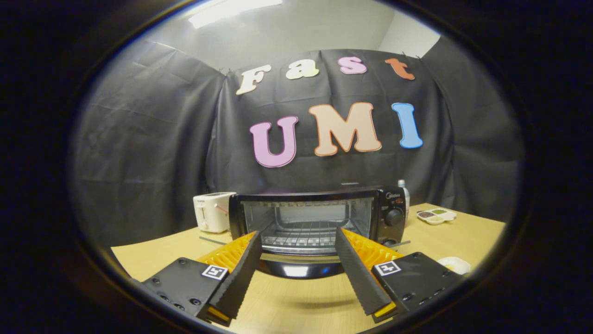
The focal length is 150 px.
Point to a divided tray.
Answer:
(436,215)

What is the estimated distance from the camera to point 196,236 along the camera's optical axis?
42.5 centimetres

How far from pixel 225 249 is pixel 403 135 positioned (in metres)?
0.905

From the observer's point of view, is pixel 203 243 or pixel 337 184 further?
pixel 337 184

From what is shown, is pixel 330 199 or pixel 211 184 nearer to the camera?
pixel 330 199

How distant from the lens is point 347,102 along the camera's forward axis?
74.4 centimetres

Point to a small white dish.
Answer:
(454, 265)

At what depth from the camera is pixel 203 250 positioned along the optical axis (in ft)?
1.069

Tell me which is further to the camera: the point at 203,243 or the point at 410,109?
the point at 410,109

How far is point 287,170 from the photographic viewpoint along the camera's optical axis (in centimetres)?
81.3

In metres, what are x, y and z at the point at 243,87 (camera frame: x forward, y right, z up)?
(0.918, -0.429, 0.736)

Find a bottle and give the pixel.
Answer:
(406,193)

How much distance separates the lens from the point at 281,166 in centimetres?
82.1

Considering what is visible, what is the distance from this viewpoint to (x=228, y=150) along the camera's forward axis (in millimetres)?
903

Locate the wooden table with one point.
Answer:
[463, 237]

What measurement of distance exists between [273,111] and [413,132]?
845 millimetres

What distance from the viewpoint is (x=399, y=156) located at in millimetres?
680

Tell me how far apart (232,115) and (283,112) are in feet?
1.257

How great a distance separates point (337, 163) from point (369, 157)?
17.2 centimetres

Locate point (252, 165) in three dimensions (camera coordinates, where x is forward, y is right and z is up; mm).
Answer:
(864, -283, 51)

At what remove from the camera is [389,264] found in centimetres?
6.3
